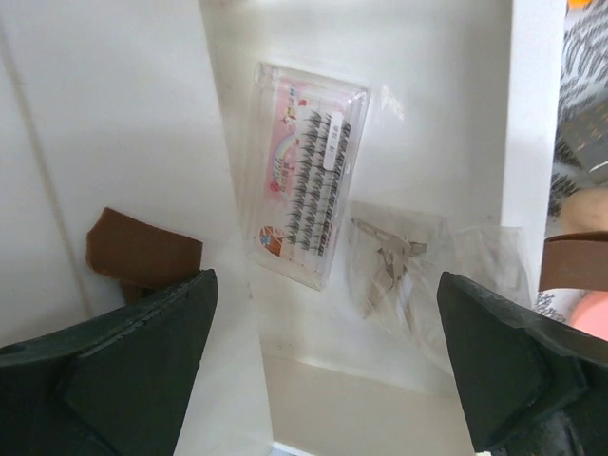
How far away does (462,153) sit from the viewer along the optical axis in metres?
0.201

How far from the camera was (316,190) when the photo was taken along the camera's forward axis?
23.3cm

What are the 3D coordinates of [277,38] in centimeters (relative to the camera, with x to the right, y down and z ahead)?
(-1.4, -10.1, 22.0)

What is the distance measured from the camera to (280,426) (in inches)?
9.05

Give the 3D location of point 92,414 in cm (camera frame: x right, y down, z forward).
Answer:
(-3.9, 3.5, 7.8)

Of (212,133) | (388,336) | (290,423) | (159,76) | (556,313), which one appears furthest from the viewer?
(388,336)

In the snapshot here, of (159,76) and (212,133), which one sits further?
(212,133)

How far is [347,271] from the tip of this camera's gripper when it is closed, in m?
0.093

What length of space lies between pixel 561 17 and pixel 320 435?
215 mm

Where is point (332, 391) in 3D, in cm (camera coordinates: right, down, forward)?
(1.8, 10.2, 25.3)

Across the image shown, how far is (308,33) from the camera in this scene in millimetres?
211

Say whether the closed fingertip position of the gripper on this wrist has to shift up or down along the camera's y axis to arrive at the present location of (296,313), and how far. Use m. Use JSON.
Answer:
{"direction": "down", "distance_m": 0.036}

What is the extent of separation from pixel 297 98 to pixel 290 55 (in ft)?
0.073

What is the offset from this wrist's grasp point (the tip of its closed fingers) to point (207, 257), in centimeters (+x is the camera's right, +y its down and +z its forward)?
(-4.6, -0.8, 1.7)

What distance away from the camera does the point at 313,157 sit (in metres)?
0.228

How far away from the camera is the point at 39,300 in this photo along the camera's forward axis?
10.9 cm

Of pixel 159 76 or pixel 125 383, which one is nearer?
pixel 125 383

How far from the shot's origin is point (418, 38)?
19.1cm

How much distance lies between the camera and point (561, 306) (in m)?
0.200

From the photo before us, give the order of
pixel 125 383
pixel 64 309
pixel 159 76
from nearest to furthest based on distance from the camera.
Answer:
pixel 125 383
pixel 64 309
pixel 159 76

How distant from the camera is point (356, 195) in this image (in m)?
0.235

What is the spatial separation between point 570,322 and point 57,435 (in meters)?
0.208

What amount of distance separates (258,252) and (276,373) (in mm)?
83

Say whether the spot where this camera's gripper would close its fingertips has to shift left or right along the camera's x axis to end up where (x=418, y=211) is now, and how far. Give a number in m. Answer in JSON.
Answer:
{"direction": "right", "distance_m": 0.056}

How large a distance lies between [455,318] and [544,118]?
6.7cm

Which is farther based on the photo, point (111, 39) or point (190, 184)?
point (190, 184)

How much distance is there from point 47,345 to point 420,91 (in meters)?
0.186
